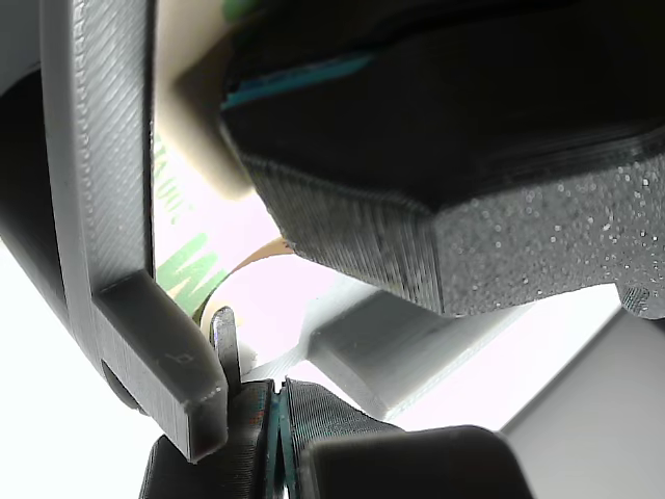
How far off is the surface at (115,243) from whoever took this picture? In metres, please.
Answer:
0.08 metres
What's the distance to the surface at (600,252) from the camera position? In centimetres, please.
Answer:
8 centimetres
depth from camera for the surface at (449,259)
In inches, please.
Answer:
3 inches
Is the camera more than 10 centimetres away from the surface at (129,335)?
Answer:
No
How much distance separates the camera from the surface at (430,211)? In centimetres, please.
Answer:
6 centimetres
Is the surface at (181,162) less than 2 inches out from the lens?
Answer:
No
